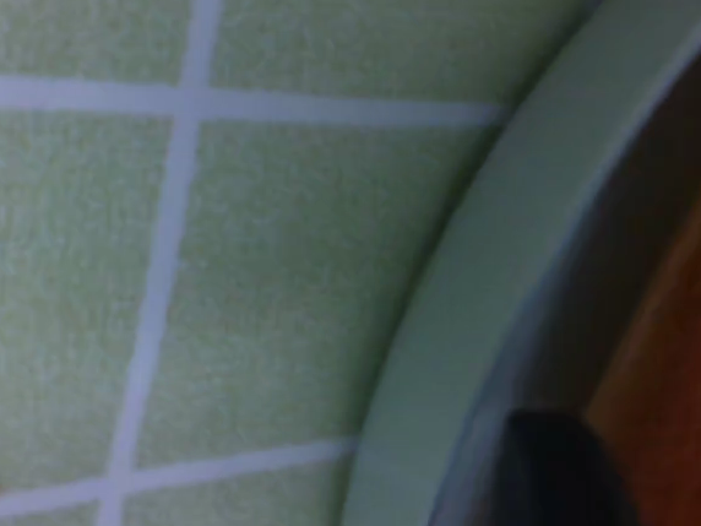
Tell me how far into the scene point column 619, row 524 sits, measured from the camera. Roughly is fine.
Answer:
9 cm
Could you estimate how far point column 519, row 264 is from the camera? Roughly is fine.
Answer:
11 cm
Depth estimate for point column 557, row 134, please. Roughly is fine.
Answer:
11 cm
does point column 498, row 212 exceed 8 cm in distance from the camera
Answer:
Yes
